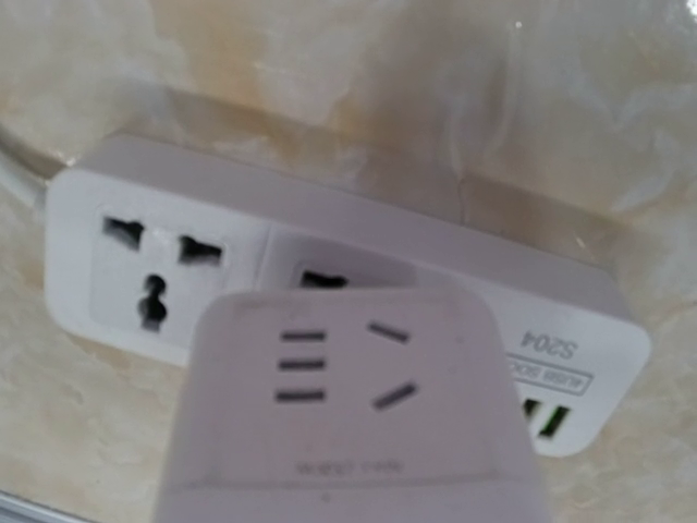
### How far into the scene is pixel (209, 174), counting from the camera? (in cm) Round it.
14 centimeters.

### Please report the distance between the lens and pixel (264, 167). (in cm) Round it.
15 centimeters.

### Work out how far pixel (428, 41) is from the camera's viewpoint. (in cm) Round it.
13 centimeters.

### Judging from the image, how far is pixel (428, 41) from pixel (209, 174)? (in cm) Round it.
6 centimeters.

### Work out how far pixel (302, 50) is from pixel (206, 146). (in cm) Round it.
4 centimeters.

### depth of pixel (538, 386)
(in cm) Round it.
14 centimeters.

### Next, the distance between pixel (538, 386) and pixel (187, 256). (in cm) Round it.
9 centimeters.

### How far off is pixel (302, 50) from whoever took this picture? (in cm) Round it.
13 centimeters.

